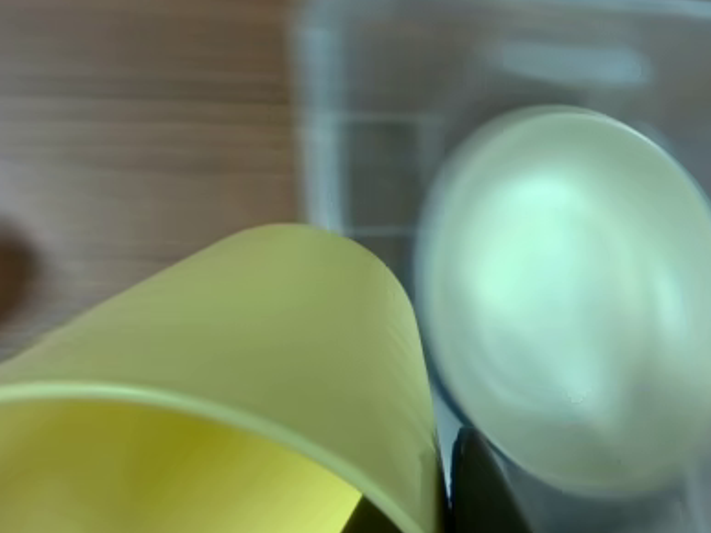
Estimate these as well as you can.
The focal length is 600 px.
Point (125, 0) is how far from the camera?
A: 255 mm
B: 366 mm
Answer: B: 366 mm
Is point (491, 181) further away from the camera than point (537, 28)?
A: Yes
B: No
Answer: A: Yes
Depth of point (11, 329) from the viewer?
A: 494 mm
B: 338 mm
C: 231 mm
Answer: B: 338 mm
